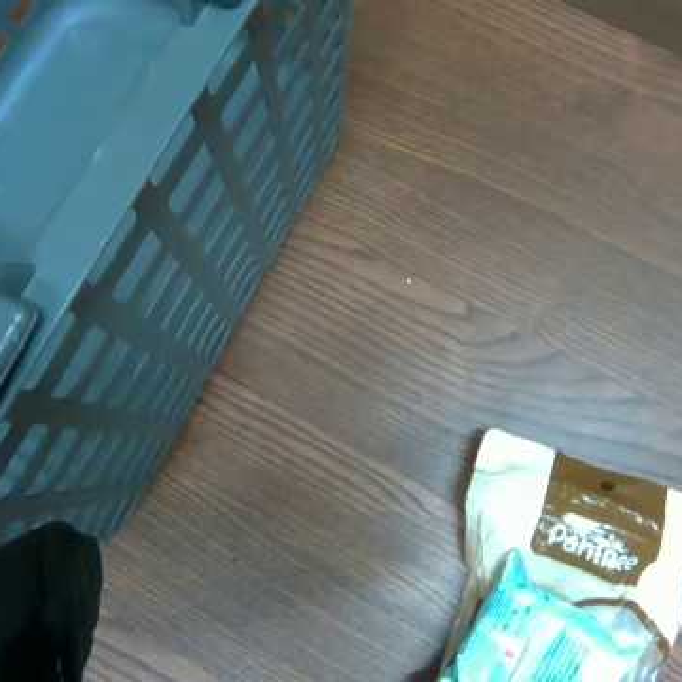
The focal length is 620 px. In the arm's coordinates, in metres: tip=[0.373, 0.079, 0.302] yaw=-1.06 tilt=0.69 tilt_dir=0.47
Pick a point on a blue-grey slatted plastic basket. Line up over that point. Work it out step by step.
Blue-grey slatted plastic basket: at (53, 154)
Going straight down, the gripper lands at: (368, 504)
Offset right in the picture ≈ -0.223 m
Offset up in the picture ≈ 0.235 m
Picture right, in the arm's axes = (cos(yaw), sin(yaw)) = (cos(-1.06), sin(-1.06)) = (0.489, -0.872)
Picture up, in the arm's axes = (-sin(yaw), cos(yaw)) = (0.872, 0.489)
Move = offset right * picture right + offset up * picture up = -0.223 * (0.489, -0.872) + 0.235 * (0.872, 0.489) = (0.096, 0.309) m
Goal = tip + move = (0.373, 0.079) + (0.096, 0.309) = (0.469, 0.388) m
Distance to move = sqrt(0.096^2 + 0.309^2) = 0.324 m
Already lined up (within 0.02 m)? 0.324 >= 0.02, so no
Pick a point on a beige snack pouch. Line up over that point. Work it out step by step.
Beige snack pouch: at (593, 531)
Going straight down, the gripper lands at: (368, 504)
Offset right in the picture ≈ 0.130 m
Offset up in the picture ≈ -0.013 m
Picture right, in the arm's axes = (cos(yaw), sin(yaw)) = (cos(-1.06), sin(-1.06)) = (0.489, -0.872)
Picture up, in the arm's axes = (-sin(yaw), cos(yaw)) = (0.872, 0.489)
Move = offset right * picture right + offset up * picture up = 0.130 * (0.489, -0.872) + (-0.013) * (0.872, 0.489) = (0.052, -0.120) m
Goal = tip + move = (0.373, 0.079) + (0.052, -0.120) = (0.425, -0.041) m
Distance to move = sqrt(0.052^2 + (-0.120)^2) = 0.131 m
Already lined up (within 0.02 m)? 0.131 >= 0.02, so no
